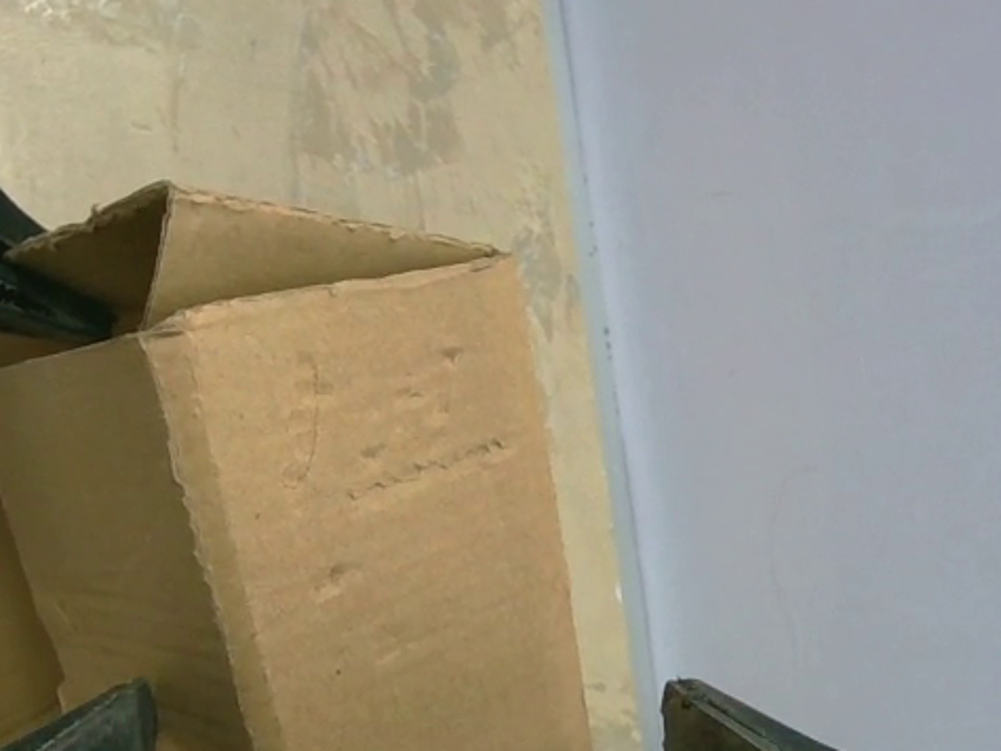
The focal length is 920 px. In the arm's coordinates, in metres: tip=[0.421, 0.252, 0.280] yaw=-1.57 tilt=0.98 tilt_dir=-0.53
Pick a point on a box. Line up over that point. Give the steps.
Box: at (245, 486)
Where the gripper would land: (410, 666)
Offset right in the picture ≈ -0.032 m
Offset up in the picture ≈ 0.029 m
Picture right, in the arm's axes = (cos(yaw), sin(yaw)) = (cos(-1.57), sin(-1.57)) = (0.001, -1.000)
Picture up, in the arm's axes = (-sin(yaw), cos(yaw)) = (1.000, 0.001)
Move = offset right × picture right + offset up × picture up = -0.032 × (0.001, -1.000) + 0.029 × (1.000, 0.001) = (0.029, 0.032) m
Goal = tip + move = (0.421, 0.252) + (0.029, 0.032) = (0.450, 0.284) m
Length of the move = √(0.029² + 0.032²) = 0.043 m
Lined up to begin with (within 0.02 m)? 0.043 ≥ 0.02, so no
